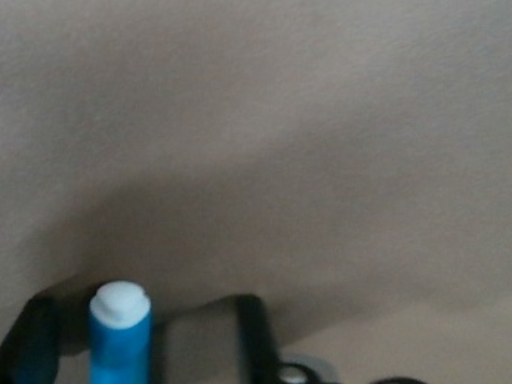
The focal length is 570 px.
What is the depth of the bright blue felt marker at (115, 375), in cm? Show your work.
Actual span: about 1.6 cm
Endpoints: (89, 375), (148, 375)
Span in the image = 148 - 89 = 59 px
Depth = focal length * actual span / span in the image = 570 * 1.6 / 59 = 15.5 cm
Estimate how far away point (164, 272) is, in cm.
15.4
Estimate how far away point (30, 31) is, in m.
0.14
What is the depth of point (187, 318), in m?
0.16
